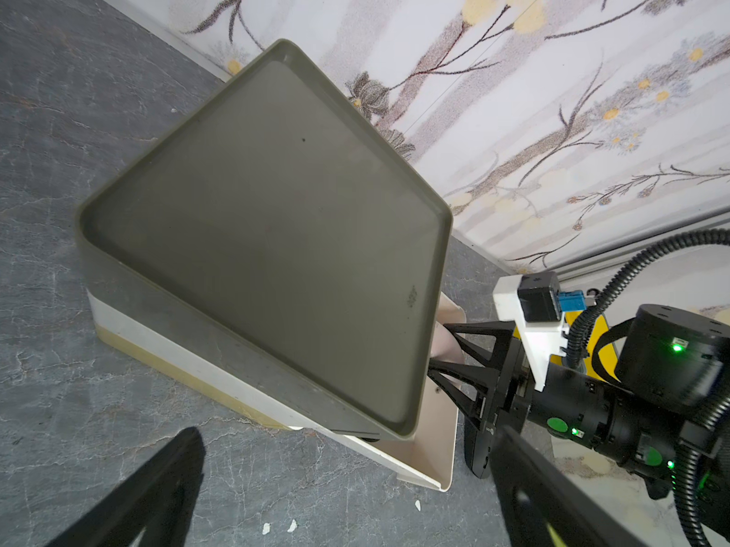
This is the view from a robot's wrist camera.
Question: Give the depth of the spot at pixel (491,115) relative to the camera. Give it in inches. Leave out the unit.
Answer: 20.9

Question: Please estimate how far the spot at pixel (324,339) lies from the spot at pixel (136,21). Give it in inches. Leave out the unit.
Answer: 19.2

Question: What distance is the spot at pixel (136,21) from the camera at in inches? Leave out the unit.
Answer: 14.8

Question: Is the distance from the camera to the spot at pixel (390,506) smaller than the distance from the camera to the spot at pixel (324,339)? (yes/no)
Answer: No

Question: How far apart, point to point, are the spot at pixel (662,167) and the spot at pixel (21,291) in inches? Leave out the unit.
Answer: 37.0

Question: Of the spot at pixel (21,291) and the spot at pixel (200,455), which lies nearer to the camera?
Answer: spot at pixel (200,455)

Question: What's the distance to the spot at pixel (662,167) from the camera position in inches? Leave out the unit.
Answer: 23.9

